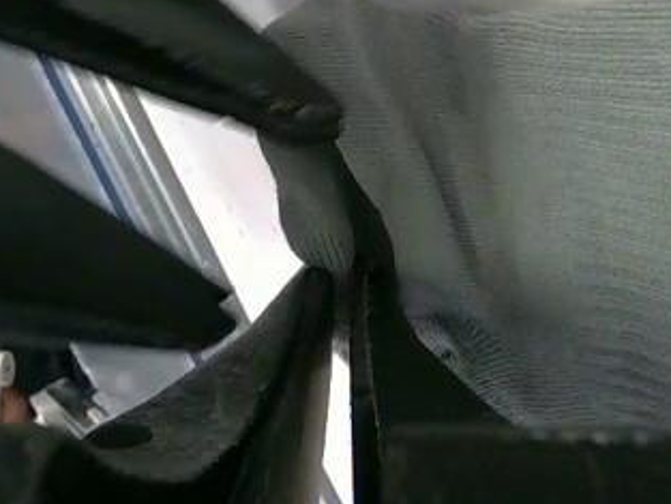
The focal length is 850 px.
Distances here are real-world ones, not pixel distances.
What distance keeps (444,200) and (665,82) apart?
5.2cm

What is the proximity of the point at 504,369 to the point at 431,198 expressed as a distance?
0.113 ft

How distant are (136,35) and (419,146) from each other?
0.059 metres

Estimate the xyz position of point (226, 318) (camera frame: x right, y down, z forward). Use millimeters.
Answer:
(-16, 10, 127)

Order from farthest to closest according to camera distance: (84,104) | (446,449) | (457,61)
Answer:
(84,104)
(457,61)
(446,449)

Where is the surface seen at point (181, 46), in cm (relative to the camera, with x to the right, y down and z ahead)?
(-1.8, -2.4, 9.7)

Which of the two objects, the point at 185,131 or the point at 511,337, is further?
the point at 185,131

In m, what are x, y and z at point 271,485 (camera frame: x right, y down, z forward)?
(-0.007, 0.025, 0.094)

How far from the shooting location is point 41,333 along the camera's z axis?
0.113 metres

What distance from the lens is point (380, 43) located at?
13.6 cm

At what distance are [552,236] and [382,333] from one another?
34mm

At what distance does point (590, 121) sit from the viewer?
0.360ft

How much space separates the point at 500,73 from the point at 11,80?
38.1cm

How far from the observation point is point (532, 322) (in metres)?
0.139

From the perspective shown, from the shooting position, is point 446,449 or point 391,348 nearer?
point 446,449

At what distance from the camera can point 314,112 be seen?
10.7 cm

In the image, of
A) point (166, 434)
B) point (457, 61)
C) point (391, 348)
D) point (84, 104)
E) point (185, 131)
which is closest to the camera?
point (166, 434)

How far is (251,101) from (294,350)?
0.033m

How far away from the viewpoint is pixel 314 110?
0.107 m

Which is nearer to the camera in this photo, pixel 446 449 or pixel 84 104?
pixel 446 449

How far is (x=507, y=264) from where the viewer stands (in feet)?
0.451

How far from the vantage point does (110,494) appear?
0.146ft

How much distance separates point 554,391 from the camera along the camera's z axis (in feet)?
0.472
